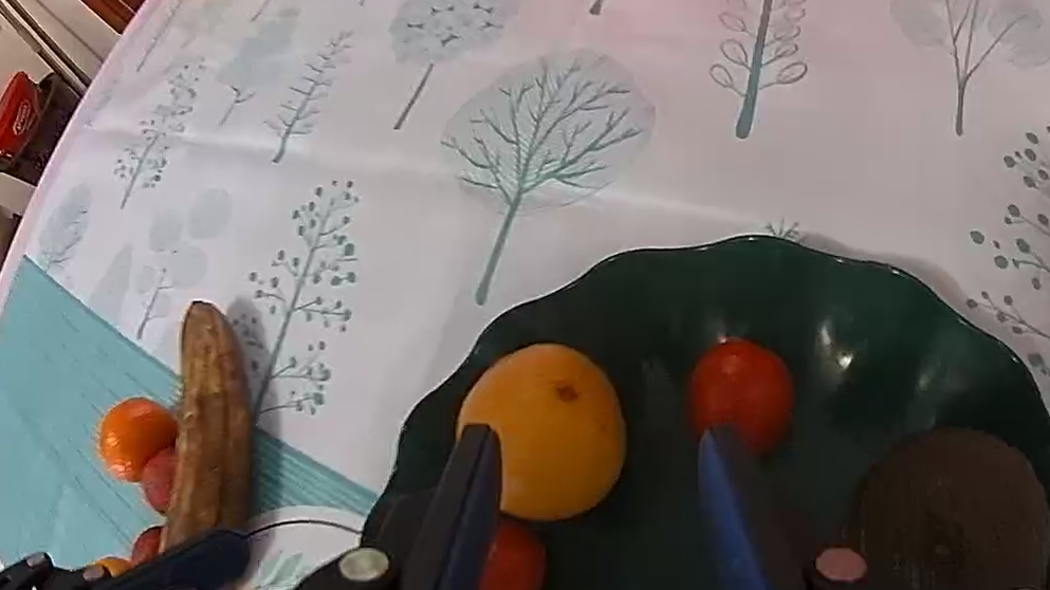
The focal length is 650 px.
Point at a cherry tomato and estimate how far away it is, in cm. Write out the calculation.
Location: (740, 383)
Opposite edges: (690, 379), (791, 410)
Size in the image = √((791 - 690)² + (410 - 379)²) = 106 px
Real size ≈ 3.3 cm
Depth = focal length × real size / size in the image = 650 × 3.3 / 106 = 20.2 cm
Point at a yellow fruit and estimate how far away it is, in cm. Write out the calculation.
Location: (552, 406)
Opposite edges: (506, 355), (589, 507)
Size in the image = √((589 - 506)² + (507 - 355)²) = 173 px
Real size ≈ 5.2 cm
Depth = focal length × real size / size in the image = 650 × 5.2 / 173 = 19.5 cm
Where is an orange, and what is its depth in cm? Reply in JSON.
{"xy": [134, 430], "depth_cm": 24.7}
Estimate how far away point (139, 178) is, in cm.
38.1
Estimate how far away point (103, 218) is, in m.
0.382
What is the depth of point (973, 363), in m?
0.174
